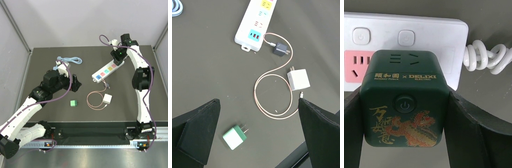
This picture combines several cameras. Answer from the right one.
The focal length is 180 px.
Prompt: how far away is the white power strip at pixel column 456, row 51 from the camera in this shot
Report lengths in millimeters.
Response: roughly 185 mm

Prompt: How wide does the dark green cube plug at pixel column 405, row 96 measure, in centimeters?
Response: roughly 5.5 cm

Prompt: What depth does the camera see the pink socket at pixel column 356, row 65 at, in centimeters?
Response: roughly 17.4 cm

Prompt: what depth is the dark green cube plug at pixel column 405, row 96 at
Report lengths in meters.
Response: roughly 0.112 m

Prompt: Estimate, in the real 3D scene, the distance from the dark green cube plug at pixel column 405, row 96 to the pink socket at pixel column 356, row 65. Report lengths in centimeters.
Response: roughly 8.1 cm

